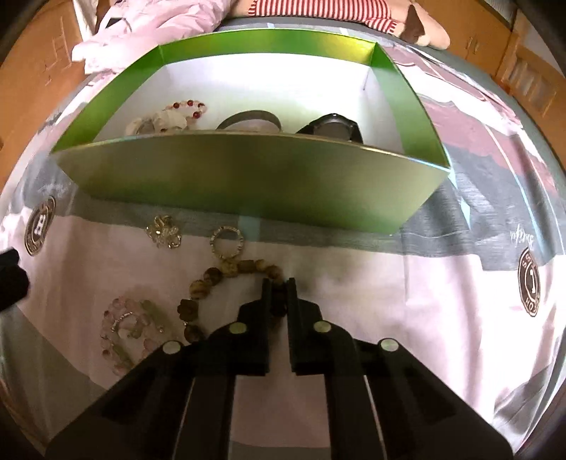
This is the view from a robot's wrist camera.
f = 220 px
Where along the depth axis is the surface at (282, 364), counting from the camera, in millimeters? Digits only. 104
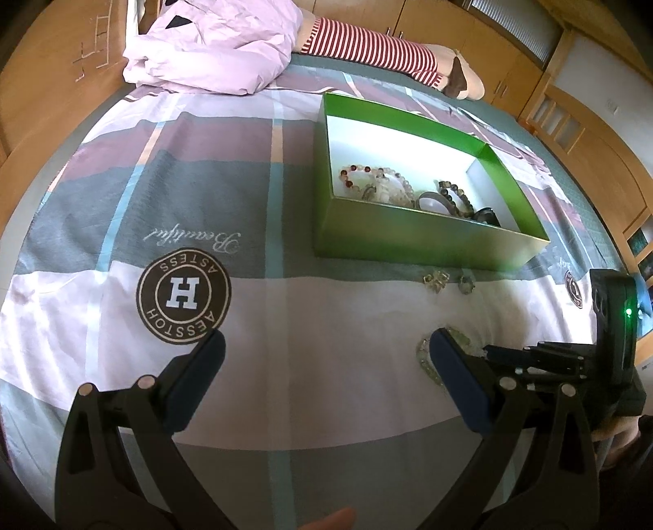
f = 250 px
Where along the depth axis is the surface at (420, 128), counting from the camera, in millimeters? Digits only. 306
